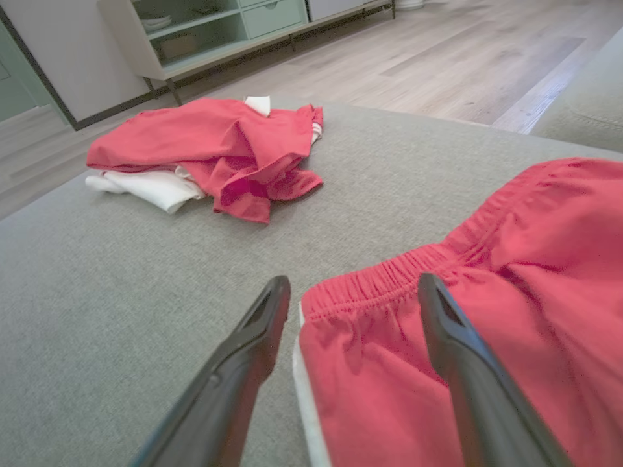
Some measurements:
> Let me know the depth of the point at column 267, row 244. Round it.
roughly 22 cm
> depth from camera for the point at column 184, row 297
Round it.
roughly 21 cm
> Can you tell me whether the point at column 551, row 384 or the point at column 232, row 297 is closer to the camera?
the point at column 551, row 384
> What is the depth separation between the point at column 320, row 379 and the point at column 622, row 139, the farther of the two? Round it.
roughly 21 cm
> Using depth, how far is the point at column 559, row 390 from the point at column 184, row 297? Round it.
roughly 20 cm
> what depth is the point at column 559, row 390 at
Round it.
roughly 10 cm
> How far off is the point at column 551, row 384 from the point at column 267, row 244? Round it.
roughly 17 cm
